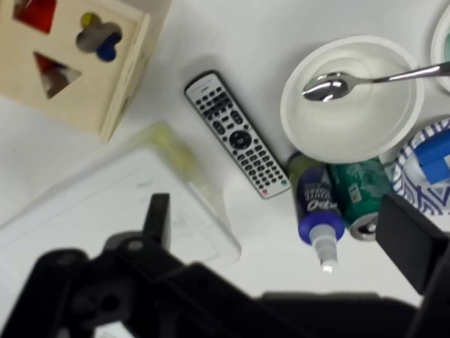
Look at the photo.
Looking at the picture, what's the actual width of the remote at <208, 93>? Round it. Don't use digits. Two inches
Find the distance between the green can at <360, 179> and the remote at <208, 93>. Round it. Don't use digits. Eight inches
